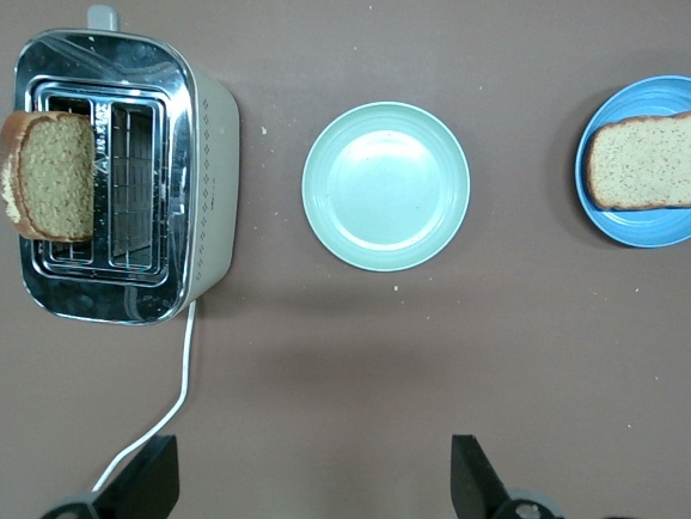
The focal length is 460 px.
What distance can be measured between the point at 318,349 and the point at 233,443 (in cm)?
18.1

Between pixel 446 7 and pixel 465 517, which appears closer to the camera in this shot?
pixel 465 517

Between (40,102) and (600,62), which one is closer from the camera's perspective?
(40,102)

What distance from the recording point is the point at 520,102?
1.830ft

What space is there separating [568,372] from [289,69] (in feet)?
1.732

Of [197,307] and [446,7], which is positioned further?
[197,307]

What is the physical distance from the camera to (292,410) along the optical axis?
2.048 feet

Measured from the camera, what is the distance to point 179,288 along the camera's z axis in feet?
1.354

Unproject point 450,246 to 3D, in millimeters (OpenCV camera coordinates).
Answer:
(132, -16, 587)

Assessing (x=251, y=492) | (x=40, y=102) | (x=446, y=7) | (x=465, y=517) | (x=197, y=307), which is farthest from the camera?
(x=251, y=492)

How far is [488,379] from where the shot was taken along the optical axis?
617mm

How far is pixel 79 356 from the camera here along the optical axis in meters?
0.612

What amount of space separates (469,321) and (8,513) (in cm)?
70.5

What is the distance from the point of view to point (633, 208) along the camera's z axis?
0.557 m

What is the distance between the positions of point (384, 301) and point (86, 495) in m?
0.507

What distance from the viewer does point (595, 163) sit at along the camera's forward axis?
546 millimetres

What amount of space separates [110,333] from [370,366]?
34.6cm

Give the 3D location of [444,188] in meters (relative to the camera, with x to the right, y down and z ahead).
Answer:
(0.120, -0.086, 0.563)

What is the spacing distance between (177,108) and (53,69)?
0.103 metres

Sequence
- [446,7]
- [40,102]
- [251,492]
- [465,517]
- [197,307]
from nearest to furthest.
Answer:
[465,517] < [40,102] < [446,7] < [197,307] < [251,492]

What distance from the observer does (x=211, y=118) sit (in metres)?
0.432

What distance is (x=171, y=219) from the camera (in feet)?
1.308

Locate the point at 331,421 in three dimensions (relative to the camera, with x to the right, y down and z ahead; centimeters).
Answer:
(-1.9, 22.2, 62.7)
